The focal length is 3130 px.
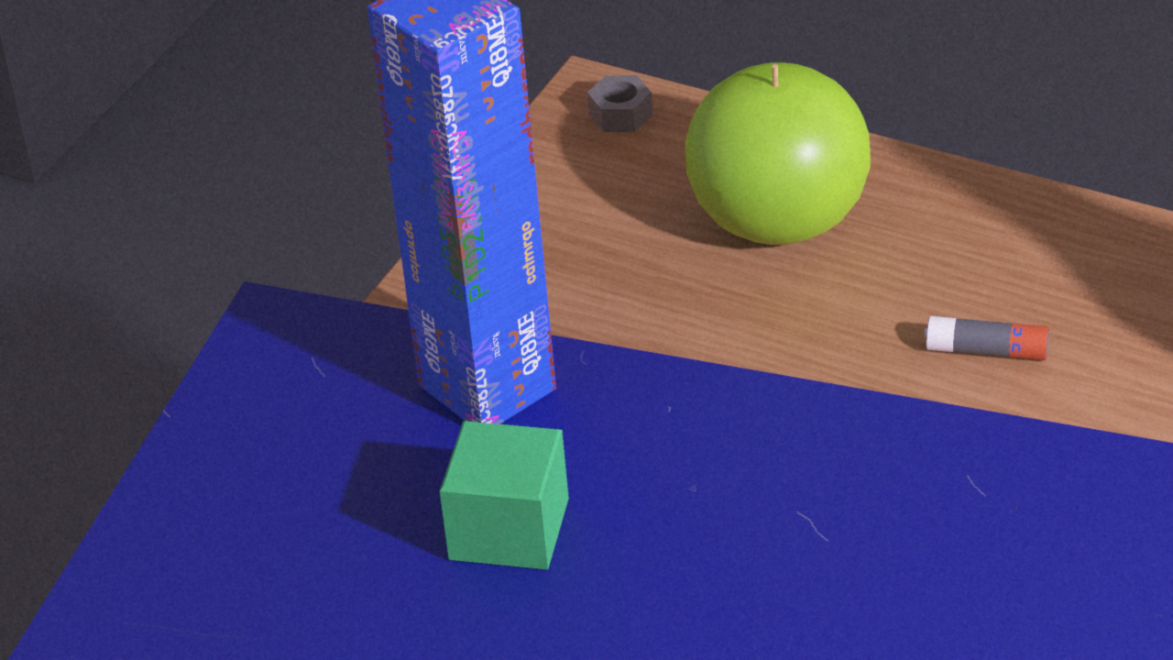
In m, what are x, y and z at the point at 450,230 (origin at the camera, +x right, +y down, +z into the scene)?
(-0.053, -0.039, 1.224)

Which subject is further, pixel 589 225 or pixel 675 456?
pixel 589 225

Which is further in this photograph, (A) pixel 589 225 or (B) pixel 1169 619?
(A) pixel 589 225

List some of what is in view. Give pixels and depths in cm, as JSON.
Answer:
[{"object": "block", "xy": [504, 495], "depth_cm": 120.7}, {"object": "box", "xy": [465, 201], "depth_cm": 121.3}]

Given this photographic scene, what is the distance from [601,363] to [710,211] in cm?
8.7

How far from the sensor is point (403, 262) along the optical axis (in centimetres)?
127.0

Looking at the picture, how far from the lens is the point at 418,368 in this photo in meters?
1.308

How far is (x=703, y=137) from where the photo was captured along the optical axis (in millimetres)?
1340

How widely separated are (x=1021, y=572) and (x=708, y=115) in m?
0.254

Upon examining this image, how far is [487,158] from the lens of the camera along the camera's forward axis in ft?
3.968

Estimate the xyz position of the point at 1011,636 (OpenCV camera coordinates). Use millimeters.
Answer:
(161, 117, 1188)

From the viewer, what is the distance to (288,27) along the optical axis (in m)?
2.725

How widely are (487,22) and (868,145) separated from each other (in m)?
0.240

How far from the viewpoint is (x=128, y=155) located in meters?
2.603

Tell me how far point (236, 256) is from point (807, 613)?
135.1 cm

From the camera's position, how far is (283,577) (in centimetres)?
123.7

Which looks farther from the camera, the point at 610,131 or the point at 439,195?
the point at 610,131

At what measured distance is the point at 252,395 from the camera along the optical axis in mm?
1319
